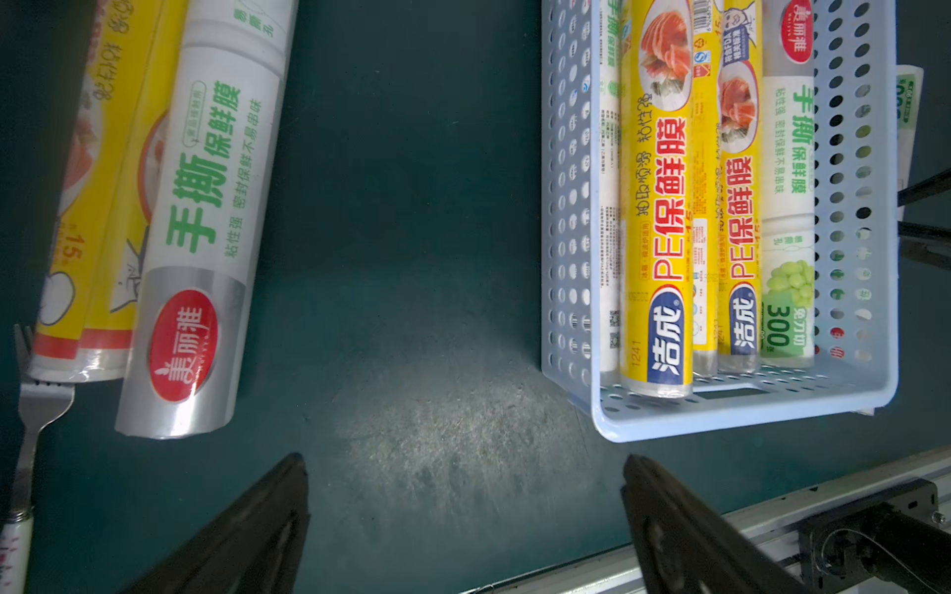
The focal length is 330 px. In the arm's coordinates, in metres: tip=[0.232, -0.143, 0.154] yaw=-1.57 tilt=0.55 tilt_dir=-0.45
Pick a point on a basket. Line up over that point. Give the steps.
Basket: pixel (850, 380)
Where the gripper would land: (417, 368)
Gap right in the picture ≈ 0.325 m
Gap up in the picture ≈ -0.015 m
Picture right, in the arm's axes = (cos(yaw), sin(yaw)) = (cos(-1.57), sin(-1.57)) = (0.001, -1.000)
Picture up, in the arm's axes = (-sin(yaw), cos(yaw)) = (1.000, 0.001)
Move = gap right × picture right + gap up × picture up = 0.325 × (0.001, -1.000) + (-0.015) × (1.000, 0.001) = (-0.015, -0.325) m
New position = tip + move = (0.232, -0.143) + (-0.015, -0.325) = (0.217, -0.468) m
Distance to move = √((-0.015)² + (-0.325)²) = 0.325 m
Lined up before the move (within 0.02 m)? 0.325 ≥ 0.02, so no
